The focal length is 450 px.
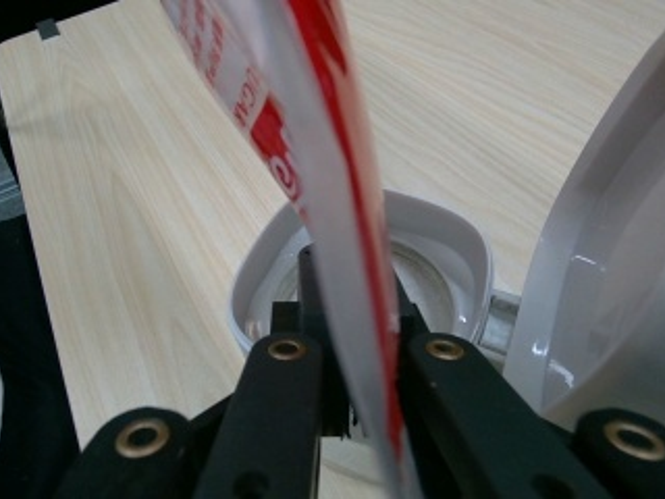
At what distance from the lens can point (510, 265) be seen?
0.262 m

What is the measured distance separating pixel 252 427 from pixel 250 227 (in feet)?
0.799

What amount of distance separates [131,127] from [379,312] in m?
0.353

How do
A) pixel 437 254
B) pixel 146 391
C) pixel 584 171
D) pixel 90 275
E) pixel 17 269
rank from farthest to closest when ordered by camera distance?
1. pixel 17 269
2. pixel 90 275
3. pixel 146 391
4. pixel 437 254
5. pixel 584 171

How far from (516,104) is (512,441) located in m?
0.341

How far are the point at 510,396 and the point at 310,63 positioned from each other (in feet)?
0.199

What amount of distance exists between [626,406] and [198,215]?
273mm

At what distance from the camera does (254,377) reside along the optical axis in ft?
0.212

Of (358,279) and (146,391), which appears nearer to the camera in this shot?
(358,279)

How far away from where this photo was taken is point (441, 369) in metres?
0.069

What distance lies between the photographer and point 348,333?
3.23 inches

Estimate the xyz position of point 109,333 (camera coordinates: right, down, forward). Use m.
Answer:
(-0.129, 0.049, 0.251)

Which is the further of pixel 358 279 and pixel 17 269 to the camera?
pixel 17 269

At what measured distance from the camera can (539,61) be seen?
379mm

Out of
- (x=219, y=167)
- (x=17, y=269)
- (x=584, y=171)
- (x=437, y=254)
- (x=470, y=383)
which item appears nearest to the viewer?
(x=470, y=383)

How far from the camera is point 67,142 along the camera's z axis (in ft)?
1.185

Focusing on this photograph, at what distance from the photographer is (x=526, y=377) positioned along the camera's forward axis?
0.405 ft

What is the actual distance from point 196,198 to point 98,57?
0.255 metres

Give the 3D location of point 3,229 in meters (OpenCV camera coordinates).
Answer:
(-0.319, -0.019, 0.412)

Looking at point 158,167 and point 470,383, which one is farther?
point 158,167

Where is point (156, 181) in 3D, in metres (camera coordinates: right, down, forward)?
(-0.130, -0.050, 0.324)

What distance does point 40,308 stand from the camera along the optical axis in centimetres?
36.2

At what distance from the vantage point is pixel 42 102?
0.402 meters
